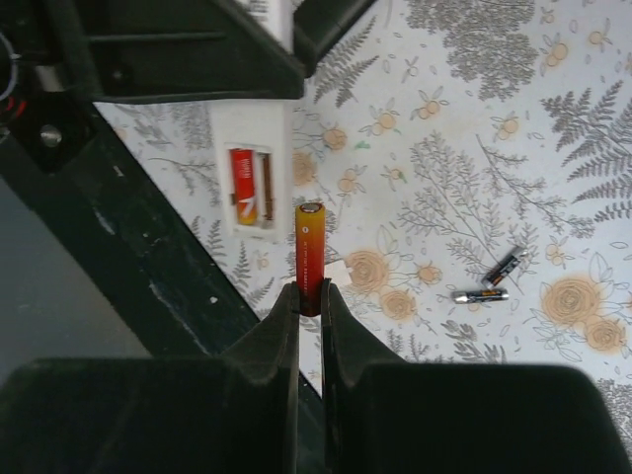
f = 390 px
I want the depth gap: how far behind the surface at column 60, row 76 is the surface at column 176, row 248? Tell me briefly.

My estimate is 0.226 meters.

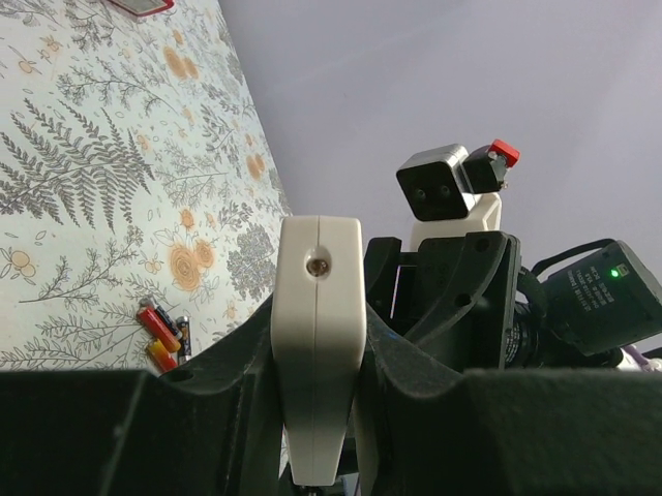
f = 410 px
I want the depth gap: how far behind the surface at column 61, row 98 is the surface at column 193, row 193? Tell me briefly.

My estimate is 0.137 meters.

